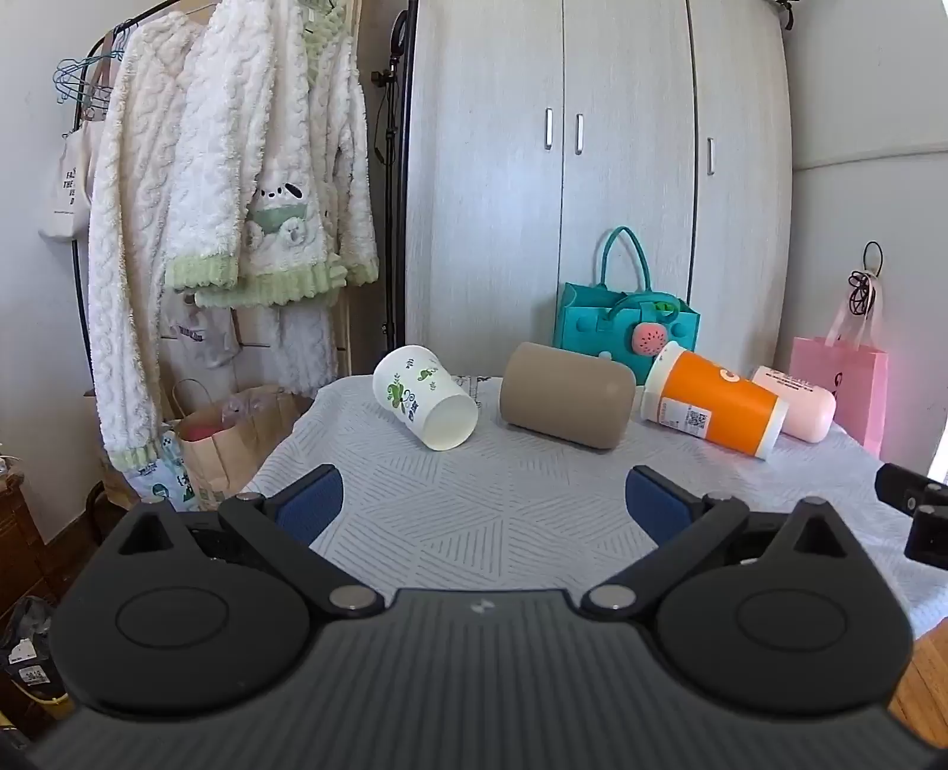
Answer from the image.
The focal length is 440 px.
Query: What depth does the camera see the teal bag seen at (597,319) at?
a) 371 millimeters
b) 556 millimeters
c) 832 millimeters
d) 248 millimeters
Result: c
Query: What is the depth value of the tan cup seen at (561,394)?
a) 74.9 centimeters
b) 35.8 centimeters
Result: b
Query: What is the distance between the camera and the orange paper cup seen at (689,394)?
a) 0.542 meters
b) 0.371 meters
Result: b
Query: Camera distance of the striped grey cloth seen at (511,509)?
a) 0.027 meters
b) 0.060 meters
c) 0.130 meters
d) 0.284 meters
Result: d
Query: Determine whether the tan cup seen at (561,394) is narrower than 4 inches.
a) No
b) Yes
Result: b
